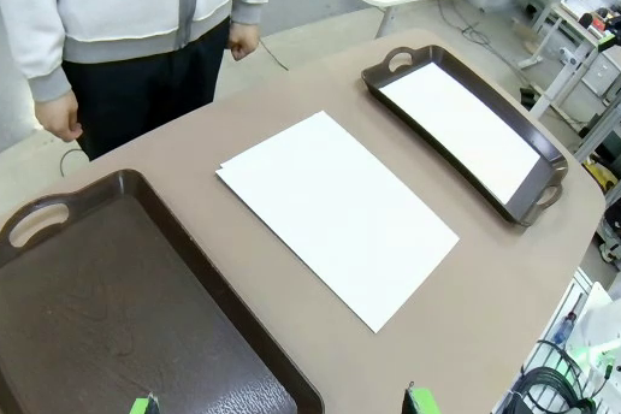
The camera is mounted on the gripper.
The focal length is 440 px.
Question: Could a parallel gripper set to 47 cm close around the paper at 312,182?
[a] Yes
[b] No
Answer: a

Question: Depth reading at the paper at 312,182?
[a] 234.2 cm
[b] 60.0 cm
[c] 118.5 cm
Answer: b

